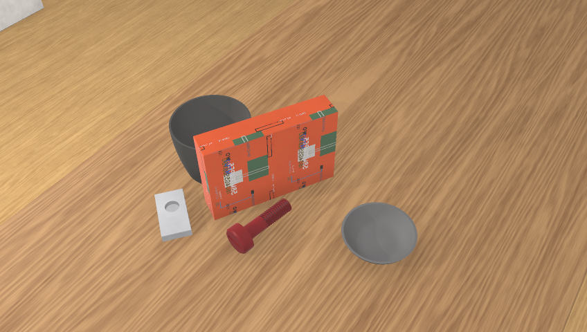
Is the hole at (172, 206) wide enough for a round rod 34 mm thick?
No
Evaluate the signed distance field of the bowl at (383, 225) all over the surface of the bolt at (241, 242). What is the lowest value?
About 71 mm
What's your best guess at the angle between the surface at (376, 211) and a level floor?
About 51°
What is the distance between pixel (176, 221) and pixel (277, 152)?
About 163 mm
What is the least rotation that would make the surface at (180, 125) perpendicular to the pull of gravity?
About 84°
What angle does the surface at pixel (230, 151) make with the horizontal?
About 90°
